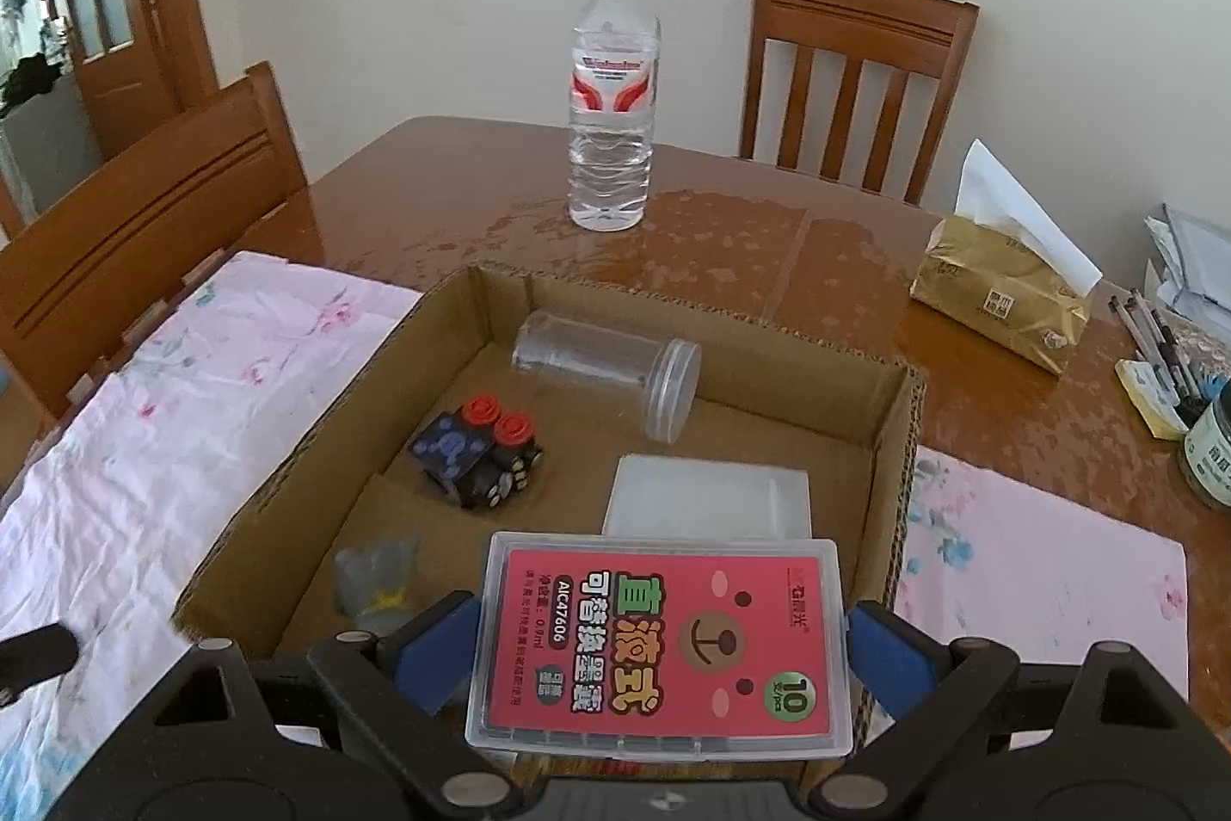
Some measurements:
Report the longest visible dimension of the red label seen at (609, 645).
Answer: 2.8 inches.
Report the depth value at the box seen at (785, 399).
Answer: 13.2 inches.
